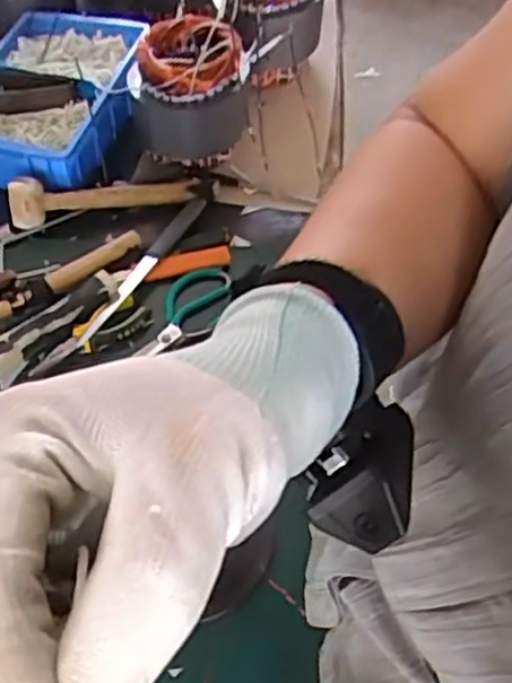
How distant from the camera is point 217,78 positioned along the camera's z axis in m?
0.97

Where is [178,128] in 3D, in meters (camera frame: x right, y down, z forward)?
(-0.110, -0.268, 0.991)

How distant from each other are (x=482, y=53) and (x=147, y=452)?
261 mm

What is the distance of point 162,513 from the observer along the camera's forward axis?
0.487ft

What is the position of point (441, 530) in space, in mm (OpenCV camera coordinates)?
(78, 83, 320)

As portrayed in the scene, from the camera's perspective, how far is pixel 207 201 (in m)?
0.99

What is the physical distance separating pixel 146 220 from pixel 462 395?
745mm

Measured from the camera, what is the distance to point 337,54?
1.21 m

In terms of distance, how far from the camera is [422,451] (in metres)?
0.34

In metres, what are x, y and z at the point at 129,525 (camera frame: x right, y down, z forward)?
(-0.027, 0.039, 0.148)

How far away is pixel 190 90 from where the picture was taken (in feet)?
3.15

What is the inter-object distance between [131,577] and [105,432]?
1.64 inches

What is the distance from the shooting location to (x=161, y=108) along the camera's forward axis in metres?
0.97

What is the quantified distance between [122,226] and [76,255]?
3.24 inches

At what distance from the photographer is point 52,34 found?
1.18 metres

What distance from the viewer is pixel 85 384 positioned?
185mm

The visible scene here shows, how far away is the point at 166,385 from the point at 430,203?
0.588ft
